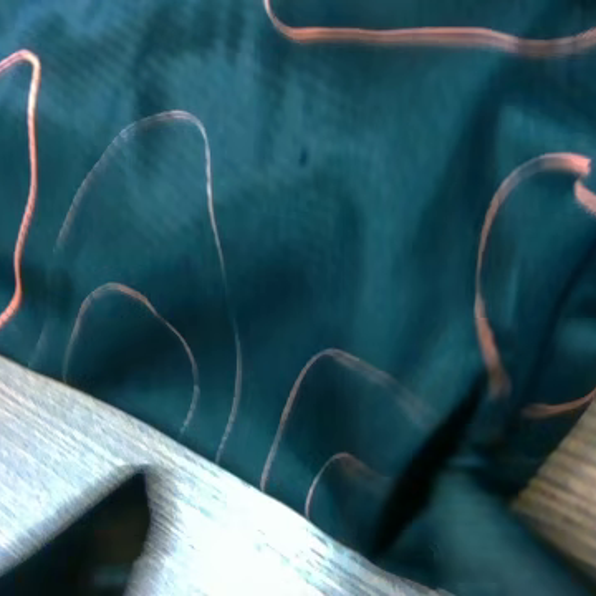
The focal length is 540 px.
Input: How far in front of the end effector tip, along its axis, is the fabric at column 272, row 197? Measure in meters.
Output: 0.041 meters
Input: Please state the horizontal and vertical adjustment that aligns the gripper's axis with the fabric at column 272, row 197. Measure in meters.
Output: 0.006 meters to the left; 0.042 meters up
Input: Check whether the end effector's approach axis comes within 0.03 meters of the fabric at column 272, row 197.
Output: no
